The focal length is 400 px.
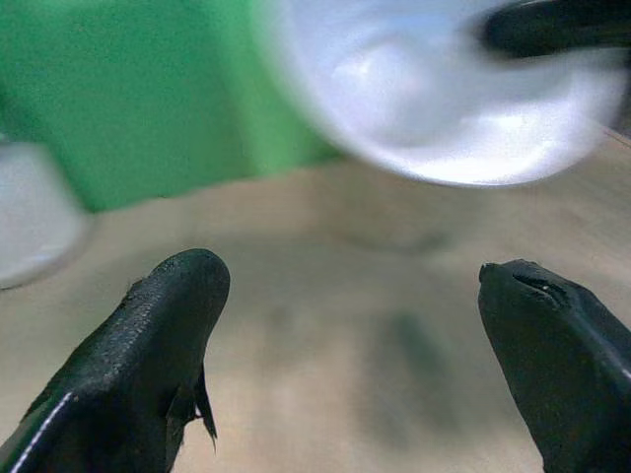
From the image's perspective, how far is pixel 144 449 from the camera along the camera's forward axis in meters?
0.06

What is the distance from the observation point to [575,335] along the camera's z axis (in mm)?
66

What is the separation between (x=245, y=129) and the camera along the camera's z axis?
388mm

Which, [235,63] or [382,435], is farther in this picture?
[235,63]

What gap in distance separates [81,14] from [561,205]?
415 mm

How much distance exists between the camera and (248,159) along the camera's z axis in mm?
408

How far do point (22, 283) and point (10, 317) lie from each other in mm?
36

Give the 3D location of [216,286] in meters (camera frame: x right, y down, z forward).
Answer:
(-0.025, 0.012, 0.096)

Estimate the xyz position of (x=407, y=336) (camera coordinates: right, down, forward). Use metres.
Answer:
(0.055, 0.064, 0.252)

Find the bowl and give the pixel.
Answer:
(444, 90)

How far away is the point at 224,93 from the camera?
1.198 feet

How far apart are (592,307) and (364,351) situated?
0.619ft

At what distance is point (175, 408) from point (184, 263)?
0.098ft

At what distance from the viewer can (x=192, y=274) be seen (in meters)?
0.08

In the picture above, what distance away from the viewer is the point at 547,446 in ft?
0.24

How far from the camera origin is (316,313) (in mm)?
276

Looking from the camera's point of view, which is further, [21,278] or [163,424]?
[21,278]

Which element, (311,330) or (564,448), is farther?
(311,330)
